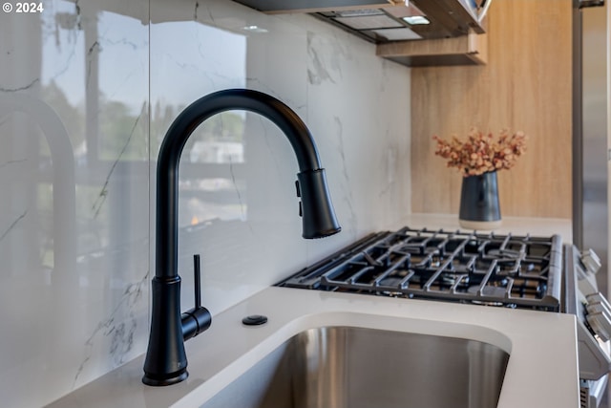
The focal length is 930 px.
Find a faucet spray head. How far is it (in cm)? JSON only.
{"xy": [316, 204], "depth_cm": 120.6}
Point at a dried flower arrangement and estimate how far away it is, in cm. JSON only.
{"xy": [482, 151], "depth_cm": 257.8}
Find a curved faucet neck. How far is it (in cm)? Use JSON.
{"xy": [180, 140], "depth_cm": 122.8}
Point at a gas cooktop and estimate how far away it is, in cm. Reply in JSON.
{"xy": [444, 268], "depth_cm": 185.6}
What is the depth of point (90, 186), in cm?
122.7
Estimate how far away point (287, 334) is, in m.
1.49
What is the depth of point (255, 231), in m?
1.69
